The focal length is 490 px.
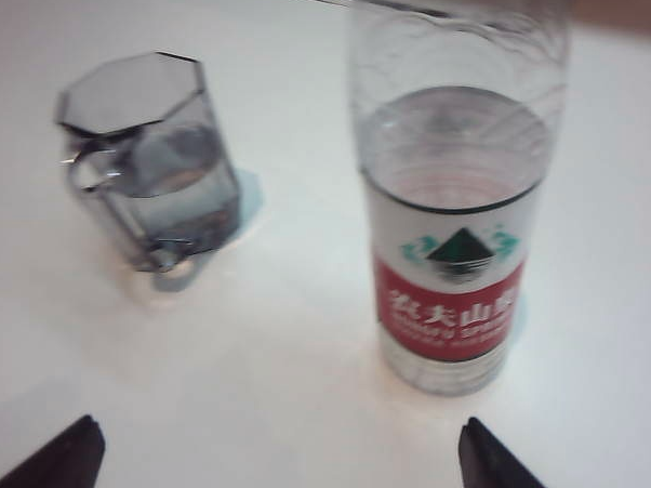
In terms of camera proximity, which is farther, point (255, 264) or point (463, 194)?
point (255, 264)

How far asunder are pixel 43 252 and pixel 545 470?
336mm

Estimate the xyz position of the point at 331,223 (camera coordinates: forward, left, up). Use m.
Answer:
(0.332, -0.004, 0.014)

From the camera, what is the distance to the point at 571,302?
26.8 cm

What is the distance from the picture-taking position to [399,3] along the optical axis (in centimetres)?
54.6

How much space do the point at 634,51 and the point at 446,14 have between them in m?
0.183

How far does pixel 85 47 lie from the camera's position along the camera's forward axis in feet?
1.891

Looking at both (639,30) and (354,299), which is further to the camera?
(639,30)

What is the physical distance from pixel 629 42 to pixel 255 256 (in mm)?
383

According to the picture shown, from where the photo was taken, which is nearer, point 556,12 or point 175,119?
point 175,119

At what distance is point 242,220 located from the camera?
346mm

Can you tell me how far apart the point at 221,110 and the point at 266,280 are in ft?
0.688

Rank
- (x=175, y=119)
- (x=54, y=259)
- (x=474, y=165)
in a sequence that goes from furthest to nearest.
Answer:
1. (x=54, y=259)
2. (x=175, y=119)
3. (x=474, y=165)

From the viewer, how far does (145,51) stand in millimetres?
548

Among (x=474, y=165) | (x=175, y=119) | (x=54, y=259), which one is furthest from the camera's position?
(x=54, y=259)

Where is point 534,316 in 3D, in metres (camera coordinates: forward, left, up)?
(0.266, -0.113, -0.039)

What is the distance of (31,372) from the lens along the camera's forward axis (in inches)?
11.12

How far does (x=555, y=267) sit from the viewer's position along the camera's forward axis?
0.935ft

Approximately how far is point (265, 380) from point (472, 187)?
0.554ft

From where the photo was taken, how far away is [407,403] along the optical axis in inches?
9.55

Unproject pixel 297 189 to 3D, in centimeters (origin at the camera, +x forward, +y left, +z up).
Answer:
(36.0, 2.0, 4.0)

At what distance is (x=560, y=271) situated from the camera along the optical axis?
0.283 m

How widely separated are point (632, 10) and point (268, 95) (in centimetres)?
35.9
